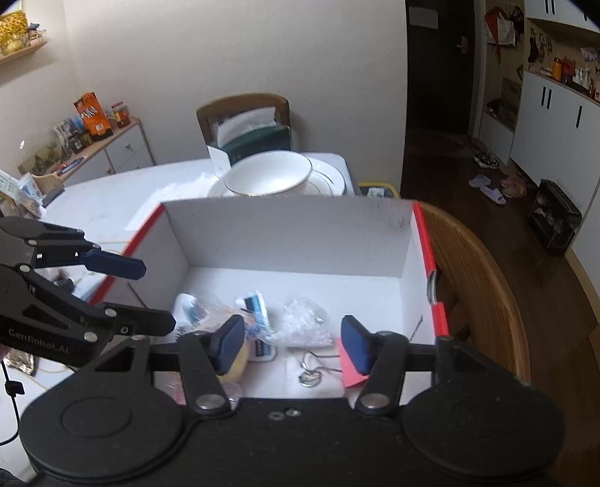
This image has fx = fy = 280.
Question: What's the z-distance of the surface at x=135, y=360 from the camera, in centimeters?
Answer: About 6.9 centimeters

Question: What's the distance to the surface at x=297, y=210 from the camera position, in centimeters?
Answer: About 27.7 centimeters

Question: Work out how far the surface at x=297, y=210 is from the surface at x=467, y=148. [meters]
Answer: About 2.735 meters

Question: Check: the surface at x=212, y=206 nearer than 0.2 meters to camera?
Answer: No

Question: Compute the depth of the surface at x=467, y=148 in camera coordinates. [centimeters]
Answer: About 218.9 centimeters

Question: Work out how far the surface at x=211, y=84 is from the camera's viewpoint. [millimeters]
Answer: About 1052 millimeters

